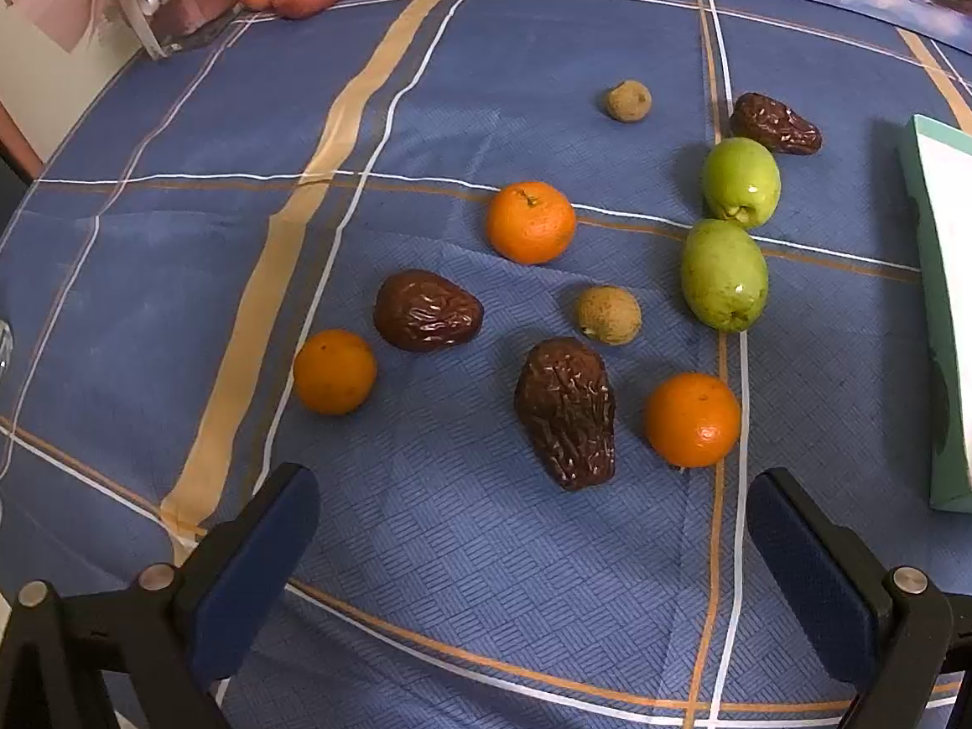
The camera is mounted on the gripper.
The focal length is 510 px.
Q: Horizontally in the camera view, the space between the small tan fruit at (605, 310) and the brown date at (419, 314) lies on which side of the brown date, right or left?
A: Right
Q: In an unmirrored copy of the camera image, which side of the brown date would the green fruit at (722, 273) appear on: right or left?
A: Right
Q: If the green fruit at (722, 273) were shoved to the right across the picture, would it head toward the edge or the middle?
A: The edge
